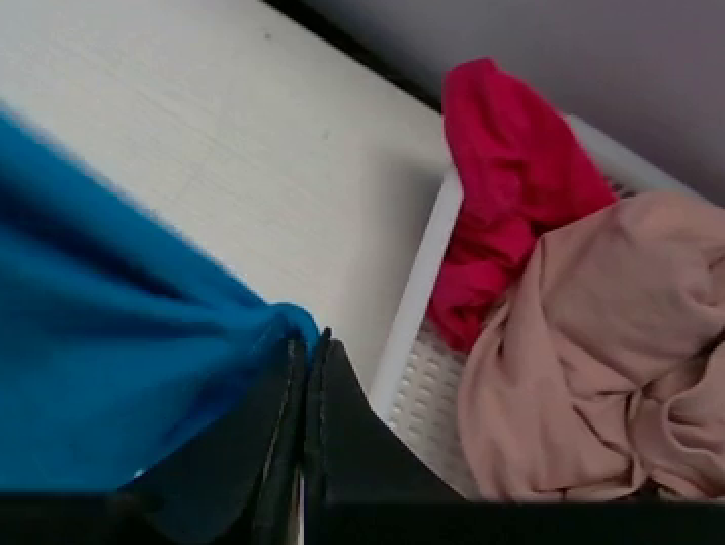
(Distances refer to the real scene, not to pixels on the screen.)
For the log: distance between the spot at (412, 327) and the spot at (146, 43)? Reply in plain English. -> Straight-line distance, the spot at (412, 327) to the spot at (146, 43): 26.6 centimeters.
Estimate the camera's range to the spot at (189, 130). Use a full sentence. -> The camera is separated from the spot at (189, 130) by 50.6 centimeters.
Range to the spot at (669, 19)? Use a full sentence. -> Judging by eye, the spot at (669, 19) is 44.4 centimeters from the camera.
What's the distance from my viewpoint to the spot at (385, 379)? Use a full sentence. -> In camera coordinates, the spot at (385, 379) has a depth of 39.1 centimeters.
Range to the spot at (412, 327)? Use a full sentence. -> Looking through the camera, the spot at (412, 327) is about 40.5 centimeters away.
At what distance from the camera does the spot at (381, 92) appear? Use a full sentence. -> Relative to the camera, the spot at (381, 92) sits at a depth of 57.2 centimeters.
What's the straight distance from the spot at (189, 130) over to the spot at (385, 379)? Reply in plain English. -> Straight-line distance, the spot at (189, 130) to the spot at (385, 379): 22.1 centimeters.
